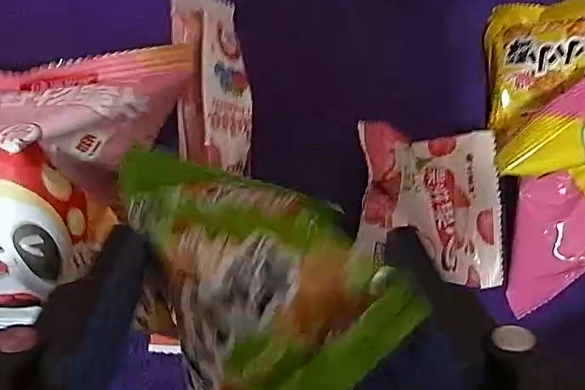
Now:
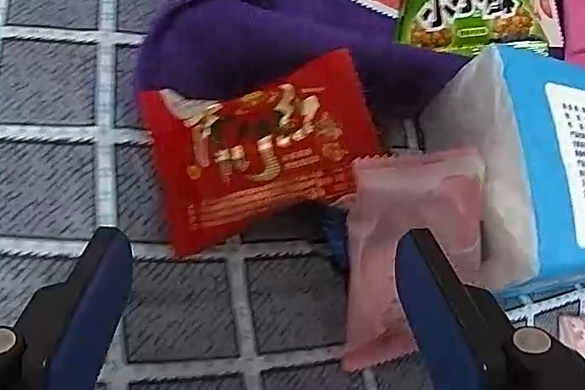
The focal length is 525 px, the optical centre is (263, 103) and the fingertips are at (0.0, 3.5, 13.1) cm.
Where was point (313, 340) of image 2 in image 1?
out of view
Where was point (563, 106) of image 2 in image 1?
out of view
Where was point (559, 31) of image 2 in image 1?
[501, 262]
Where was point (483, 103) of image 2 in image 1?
out of view
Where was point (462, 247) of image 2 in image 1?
out of view
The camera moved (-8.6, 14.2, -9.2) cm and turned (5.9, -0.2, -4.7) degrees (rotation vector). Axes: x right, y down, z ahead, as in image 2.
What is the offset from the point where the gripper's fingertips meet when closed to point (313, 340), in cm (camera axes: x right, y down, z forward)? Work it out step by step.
Same point in image 1: out of view, so can't triangulate
Depth ~ 16.2 cm
Right of the camera ~ 1.7 cm
Down from the camera ~ 7.9 cm
From the fingertips = (right, down, depth) - fingertips = (1.7, 7.9, 16.2) - (0.0, 3.5, 13.1) = (1.7, 4.4, 3.1) cm
Between the fingers? no
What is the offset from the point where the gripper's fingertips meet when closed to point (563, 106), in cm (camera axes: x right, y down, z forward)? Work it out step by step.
Same point in image 1: out of view, so can't triangulate
Depth ~ 17.5 cm
Right of the camera ~ 11.3 cm
Down from the camera ~ 0.1 cm
From the fingertips = (right, down, depth) - fingertips = (11.3, 0.1, 17.5) - (0.0, 3.5, 13.1) = (11.3, -3.4, 4.4) cm
Between the fingers? no
